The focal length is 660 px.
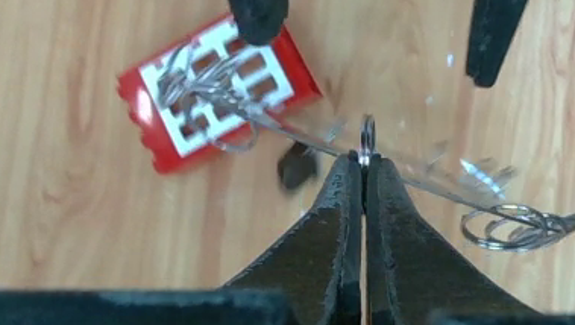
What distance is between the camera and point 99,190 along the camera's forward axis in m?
0.423

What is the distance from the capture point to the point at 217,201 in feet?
1.326

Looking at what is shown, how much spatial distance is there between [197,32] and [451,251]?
0.299 m

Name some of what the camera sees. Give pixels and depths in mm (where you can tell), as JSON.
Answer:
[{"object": "red block", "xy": [149, 123], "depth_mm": 378}, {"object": "keyring", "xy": [513, 225]}]

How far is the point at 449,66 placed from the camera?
368 mm

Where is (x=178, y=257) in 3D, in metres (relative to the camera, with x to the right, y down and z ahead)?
(-0.063, 0.055, 0.411)

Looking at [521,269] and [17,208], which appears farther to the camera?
[17,208]

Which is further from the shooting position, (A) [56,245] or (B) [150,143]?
(A) [56,245]

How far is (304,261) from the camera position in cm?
8.9

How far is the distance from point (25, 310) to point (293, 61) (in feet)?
1.075

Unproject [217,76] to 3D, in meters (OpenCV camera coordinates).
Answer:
(-0.038, -0.048, 0.368)

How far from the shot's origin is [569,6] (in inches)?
13.83

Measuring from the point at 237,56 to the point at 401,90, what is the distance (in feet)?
0.313

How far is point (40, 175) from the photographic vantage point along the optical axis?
43.3 centimetres

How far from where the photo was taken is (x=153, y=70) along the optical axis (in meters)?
0.376

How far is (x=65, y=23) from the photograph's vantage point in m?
0.428

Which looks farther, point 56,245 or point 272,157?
point 56,245

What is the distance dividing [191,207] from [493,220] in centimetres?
17.8
